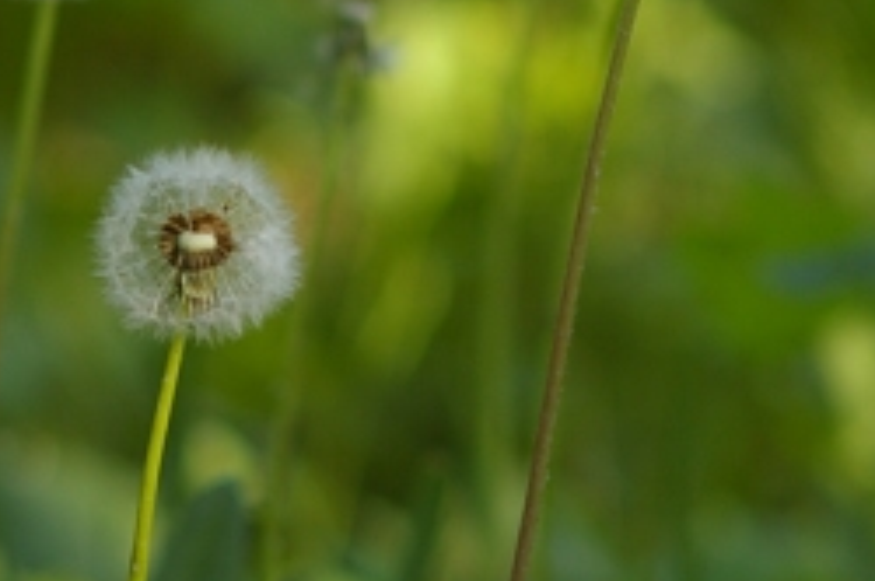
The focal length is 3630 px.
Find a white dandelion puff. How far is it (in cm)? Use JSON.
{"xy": [197, 246], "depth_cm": 74.0}
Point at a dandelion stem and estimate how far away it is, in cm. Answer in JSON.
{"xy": [519, 579], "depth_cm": 75.5}
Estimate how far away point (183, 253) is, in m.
0.744
